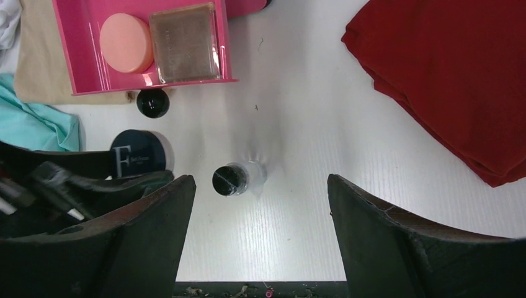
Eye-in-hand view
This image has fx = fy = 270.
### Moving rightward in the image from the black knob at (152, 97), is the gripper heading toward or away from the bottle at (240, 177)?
Toward

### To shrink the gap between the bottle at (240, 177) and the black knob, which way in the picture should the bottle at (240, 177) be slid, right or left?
Left

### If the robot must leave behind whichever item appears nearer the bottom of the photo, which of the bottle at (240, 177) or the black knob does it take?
The black knob

